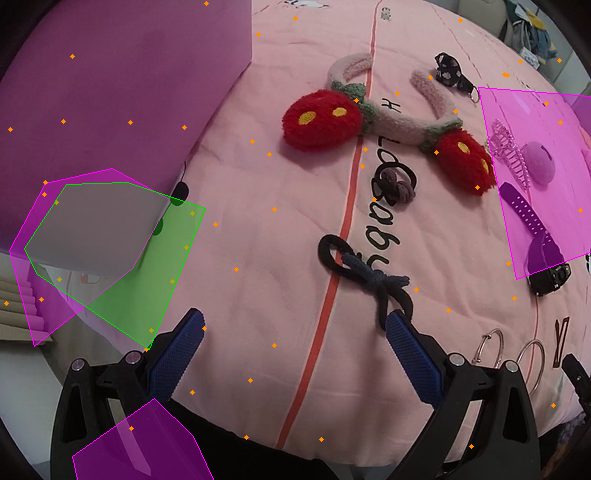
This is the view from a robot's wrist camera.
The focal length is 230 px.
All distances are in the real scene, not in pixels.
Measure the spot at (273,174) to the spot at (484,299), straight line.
20.2cm

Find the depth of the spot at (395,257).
15.0cm

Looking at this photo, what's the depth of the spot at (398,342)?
10.0cm

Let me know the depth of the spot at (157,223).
14.9cm

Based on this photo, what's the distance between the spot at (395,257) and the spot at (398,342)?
6.8cm

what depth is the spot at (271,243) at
14.9cm

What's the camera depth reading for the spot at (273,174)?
16.6cm

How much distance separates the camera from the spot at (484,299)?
13.7cm

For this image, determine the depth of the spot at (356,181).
16.7cm

